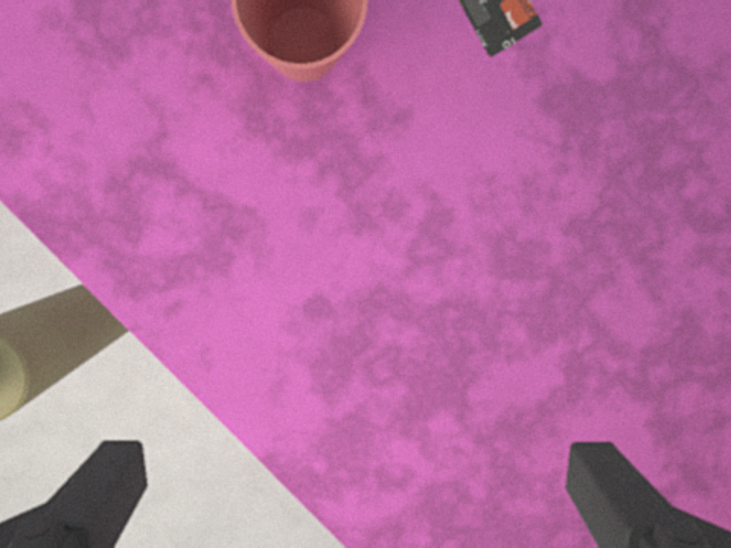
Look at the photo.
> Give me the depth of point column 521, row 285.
Around 0.527 meters
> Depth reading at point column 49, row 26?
Around 0.462 meters
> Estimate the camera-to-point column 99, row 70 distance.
Around 0.470 meters
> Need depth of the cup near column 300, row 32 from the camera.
Around 0.476 meters
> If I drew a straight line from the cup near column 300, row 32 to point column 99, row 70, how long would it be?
Around 0.176 meters
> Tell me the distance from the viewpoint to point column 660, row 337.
Around 0.545 meters
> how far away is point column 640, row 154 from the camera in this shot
Around 0.519 meters
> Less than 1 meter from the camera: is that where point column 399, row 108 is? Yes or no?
Yes
